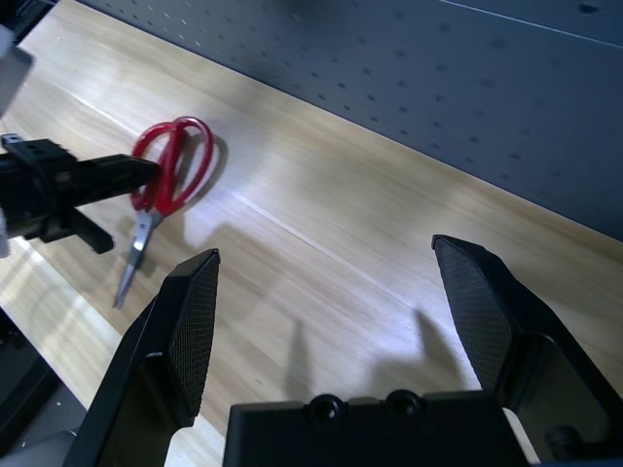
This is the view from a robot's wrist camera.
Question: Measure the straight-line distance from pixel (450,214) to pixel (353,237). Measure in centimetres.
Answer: 6.7 cm

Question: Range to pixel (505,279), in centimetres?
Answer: 9.4 cm

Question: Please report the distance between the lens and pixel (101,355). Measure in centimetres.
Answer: 28.2 cm

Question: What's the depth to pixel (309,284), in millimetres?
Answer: 267 mm

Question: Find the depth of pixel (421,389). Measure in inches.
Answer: 8.9 in

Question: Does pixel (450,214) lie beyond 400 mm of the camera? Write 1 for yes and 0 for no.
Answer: 0

